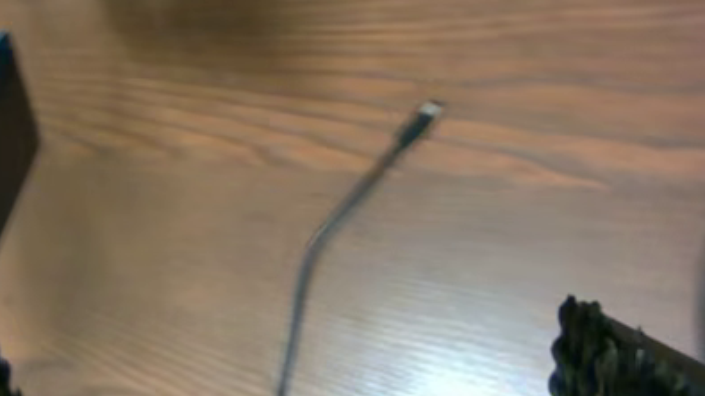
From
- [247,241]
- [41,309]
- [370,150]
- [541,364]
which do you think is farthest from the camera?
[41,309]

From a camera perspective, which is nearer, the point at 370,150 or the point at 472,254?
the point at 472,254

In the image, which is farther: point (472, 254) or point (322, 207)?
point (322, 207)

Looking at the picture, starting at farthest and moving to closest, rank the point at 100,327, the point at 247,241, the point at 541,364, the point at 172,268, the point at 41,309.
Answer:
the point at 41,309, the point at 100,327, the point at 172,268, the point at 247,241, the point at 541,364

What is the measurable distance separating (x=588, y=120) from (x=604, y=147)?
1.5cm

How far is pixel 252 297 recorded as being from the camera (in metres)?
0.39

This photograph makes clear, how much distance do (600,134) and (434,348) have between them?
0.14 m

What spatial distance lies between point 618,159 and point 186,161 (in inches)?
10.83

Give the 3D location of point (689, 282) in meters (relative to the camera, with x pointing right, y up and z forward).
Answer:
(0.150, -0.038, 0.288)

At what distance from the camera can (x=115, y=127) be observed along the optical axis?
449 mm

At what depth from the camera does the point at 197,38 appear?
413 mm

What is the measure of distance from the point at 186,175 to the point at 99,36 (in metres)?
0.16

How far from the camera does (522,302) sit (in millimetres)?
317

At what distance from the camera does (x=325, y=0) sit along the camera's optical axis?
1.204ft

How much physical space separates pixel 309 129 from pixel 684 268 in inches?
8.25

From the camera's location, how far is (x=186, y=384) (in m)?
0.41

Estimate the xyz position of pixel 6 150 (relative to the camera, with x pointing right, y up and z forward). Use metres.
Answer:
(-0.177, 0.024, 0.272)

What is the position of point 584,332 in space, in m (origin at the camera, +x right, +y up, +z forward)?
(0.036, -0.021, 0.098)

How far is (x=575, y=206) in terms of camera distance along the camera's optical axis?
0.31 meters

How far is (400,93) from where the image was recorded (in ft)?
1.14

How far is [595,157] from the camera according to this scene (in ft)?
0.99

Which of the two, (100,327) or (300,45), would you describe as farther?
(100,327)

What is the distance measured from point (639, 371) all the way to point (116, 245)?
428mm
